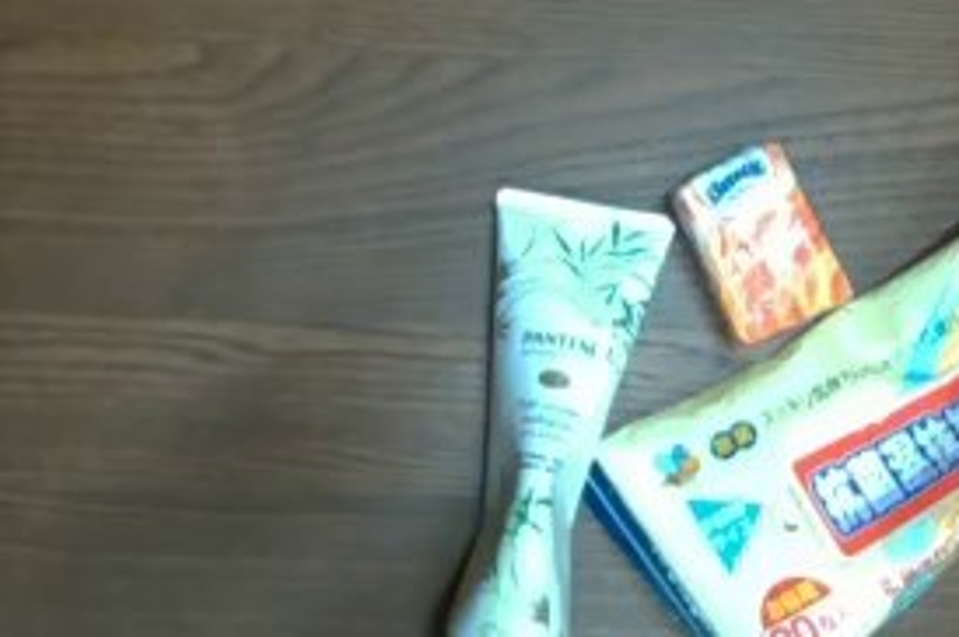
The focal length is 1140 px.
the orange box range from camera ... 0.485 metres
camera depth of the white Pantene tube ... 0.485 metres
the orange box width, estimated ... 0.052 metres
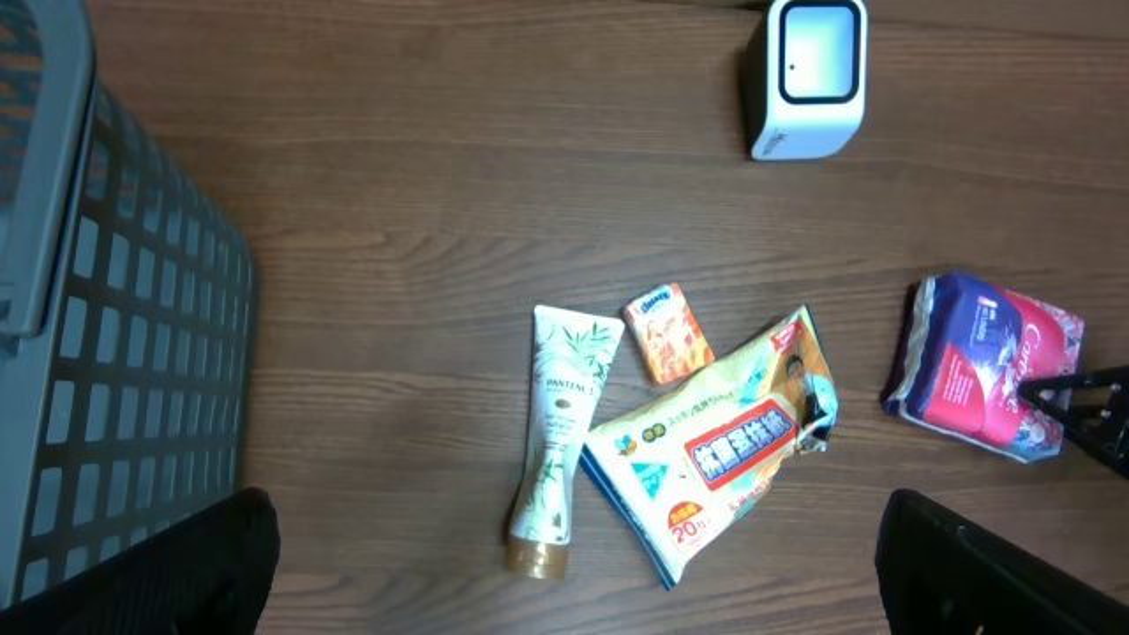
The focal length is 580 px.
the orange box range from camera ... 0.483 metres
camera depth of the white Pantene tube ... 0.481 metres
